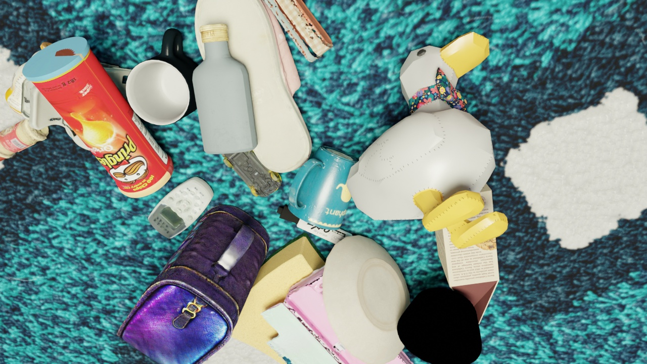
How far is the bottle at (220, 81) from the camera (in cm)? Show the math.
Opposite edges: (214, 23), (231, 153)
True size across the line of sight ≈ 17.0 cm
Size in pixels = √((231 − 214)² + (153 − 23)²) = 131 px
Focal length ≈ 460 px
Distance from the camera = focal length × true size / size in pixels = 460 × 17.0 / 131 = 59.7 cm
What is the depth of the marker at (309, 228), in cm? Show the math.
Opposite edges: (277, 210), (343, 238)
True size across the line of sight ≈ 11.4 cm
Size in pixels = √((343 − 277)² + (238 − 210)²) = 72 px
Distance from the camera = focal length × true size / size in pixels = 460 × 11.4 / 72 = 72.8 cm
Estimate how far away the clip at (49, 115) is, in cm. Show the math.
Opposite edges: (21, 99), (125, 99)
True size across the line of sight ≈ 14.7 cm
Size in pixels = 125 − 21 = 104 px
Distance from the camera = focal length × true size / size in pixels = 460 × 14.7 / 104 = 65.0 cm
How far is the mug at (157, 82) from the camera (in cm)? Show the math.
Opposite edges: (168, 28), (168, 124)
True size across the line of sight ≈ 13.1 cm
Size in pixels = 124 − 28 = 96 px
Distance from the camera = focal length × true size / size in pixels = 460 × 13.1 / 96 = 62.8 cm
